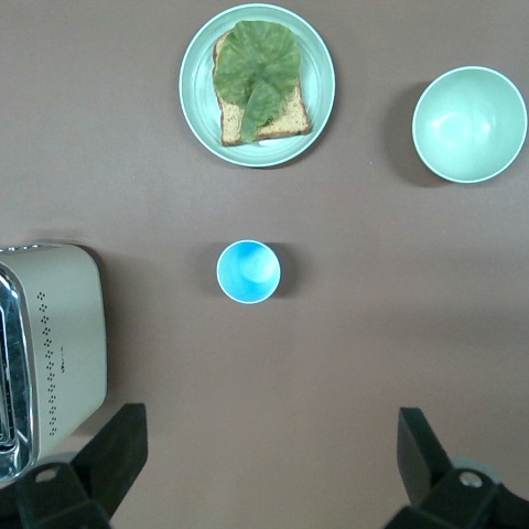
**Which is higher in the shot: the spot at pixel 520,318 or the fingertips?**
The spot at pixel 520,318 is higher in the shot.

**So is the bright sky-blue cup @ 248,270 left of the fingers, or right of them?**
In this image, the bright sky-blue cup @ 248,270 sits on the gripper's left.

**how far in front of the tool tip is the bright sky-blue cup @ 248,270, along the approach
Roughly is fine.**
The forward offset of the bright sky-blue cup @ 248,270 from the gripper's fingertips along the tool axis is 43 centimetres.

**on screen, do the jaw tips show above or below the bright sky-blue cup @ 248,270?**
The jaw tips appear below the bright sky-blue cup @ 248,270 in the image.

